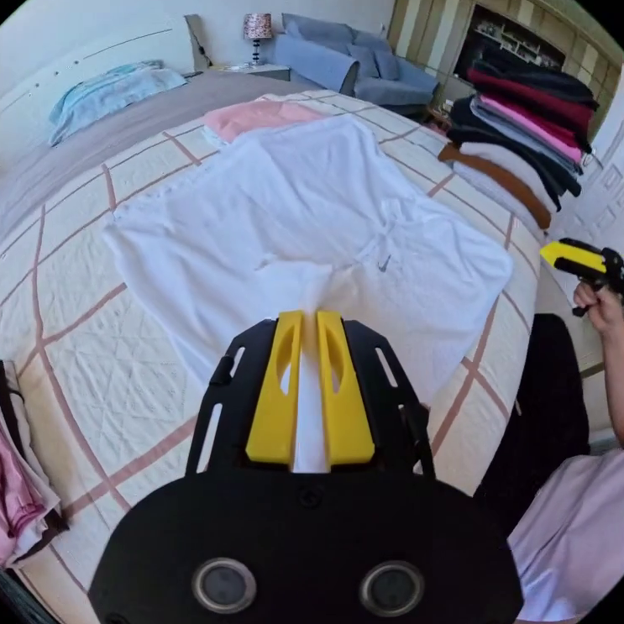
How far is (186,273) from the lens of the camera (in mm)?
301

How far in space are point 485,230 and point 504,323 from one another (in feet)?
0.851

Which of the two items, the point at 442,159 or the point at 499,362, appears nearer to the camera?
the point at 499,362

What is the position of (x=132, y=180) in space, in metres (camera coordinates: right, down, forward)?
(-0.414, -0.312, 0.399)

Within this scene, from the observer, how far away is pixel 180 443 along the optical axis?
0.664ft

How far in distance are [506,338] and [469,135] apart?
60.1cm

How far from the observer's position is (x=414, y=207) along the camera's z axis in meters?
0.444

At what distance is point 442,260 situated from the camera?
0.377m

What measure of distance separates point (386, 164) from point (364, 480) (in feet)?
1.964

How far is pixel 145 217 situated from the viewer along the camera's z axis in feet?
1.132

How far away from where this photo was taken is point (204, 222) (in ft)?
1.152

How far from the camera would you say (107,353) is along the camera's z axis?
0.751 ft

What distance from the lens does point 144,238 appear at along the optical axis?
1.059ft

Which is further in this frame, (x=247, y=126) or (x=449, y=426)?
(x=247, y=126)

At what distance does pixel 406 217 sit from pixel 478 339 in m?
0.264

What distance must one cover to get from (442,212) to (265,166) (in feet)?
1.211

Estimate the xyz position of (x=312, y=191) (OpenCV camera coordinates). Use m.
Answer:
(0.003, -0.220, 0.398)

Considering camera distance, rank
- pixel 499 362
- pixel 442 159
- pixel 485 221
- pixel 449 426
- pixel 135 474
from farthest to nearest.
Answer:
pixel 442 159, pixel 485 221, pixel 499 362, pixel 449 426, pixel 135 474

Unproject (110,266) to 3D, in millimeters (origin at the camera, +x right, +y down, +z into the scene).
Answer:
(-322, -75, 289)

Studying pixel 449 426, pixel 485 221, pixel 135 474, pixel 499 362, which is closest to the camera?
pixel 135 474

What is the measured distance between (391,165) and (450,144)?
34.3cm

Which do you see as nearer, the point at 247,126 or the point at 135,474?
the point at 135,474

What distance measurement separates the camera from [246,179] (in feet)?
1.290
